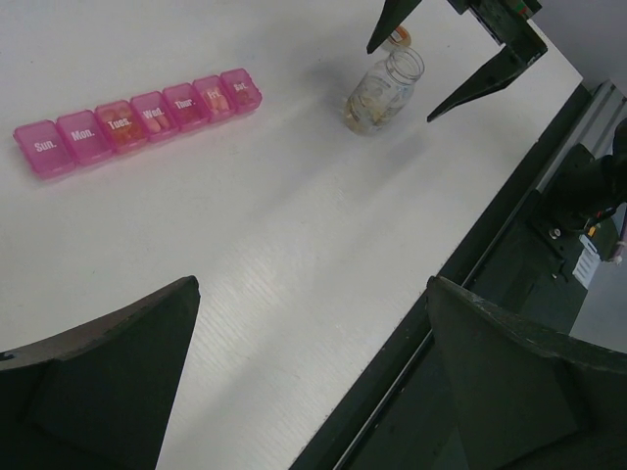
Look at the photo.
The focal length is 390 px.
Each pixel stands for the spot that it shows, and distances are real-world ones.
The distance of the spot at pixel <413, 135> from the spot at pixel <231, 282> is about 27.6 centimeters.
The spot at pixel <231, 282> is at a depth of 32.4 centimeters.
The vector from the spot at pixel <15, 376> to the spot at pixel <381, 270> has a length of 34.0 centimeters.
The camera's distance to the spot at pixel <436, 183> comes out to 44.2 centimeters.
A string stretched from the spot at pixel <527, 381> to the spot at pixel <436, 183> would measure 38.7 centimeters.
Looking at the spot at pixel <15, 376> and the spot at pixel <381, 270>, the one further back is the spot at pixel <381, 270>.
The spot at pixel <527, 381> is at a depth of 7.9 centimeters.
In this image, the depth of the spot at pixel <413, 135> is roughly 45.2 centimeters.
